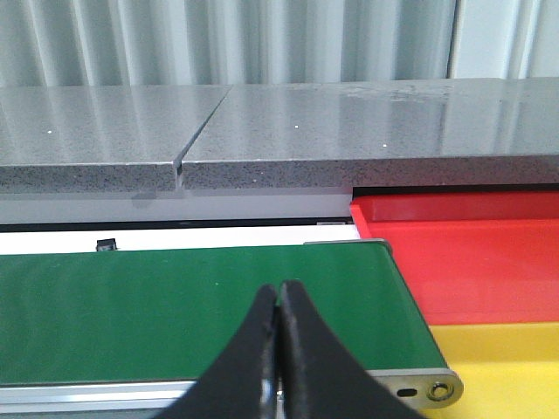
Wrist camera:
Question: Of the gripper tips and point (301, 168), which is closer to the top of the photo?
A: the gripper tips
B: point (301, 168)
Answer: B

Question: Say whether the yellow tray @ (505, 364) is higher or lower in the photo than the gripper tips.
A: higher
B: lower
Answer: B

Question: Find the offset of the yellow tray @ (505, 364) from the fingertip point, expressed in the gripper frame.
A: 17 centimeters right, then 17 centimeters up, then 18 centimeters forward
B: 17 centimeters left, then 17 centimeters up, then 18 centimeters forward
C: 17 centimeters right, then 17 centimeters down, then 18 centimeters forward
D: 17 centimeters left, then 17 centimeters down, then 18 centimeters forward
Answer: C

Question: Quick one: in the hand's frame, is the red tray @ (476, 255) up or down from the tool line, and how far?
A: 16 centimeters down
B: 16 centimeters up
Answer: A

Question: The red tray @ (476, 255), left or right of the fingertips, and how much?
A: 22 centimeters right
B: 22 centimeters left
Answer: A

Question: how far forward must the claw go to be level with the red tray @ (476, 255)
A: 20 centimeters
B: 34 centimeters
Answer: B

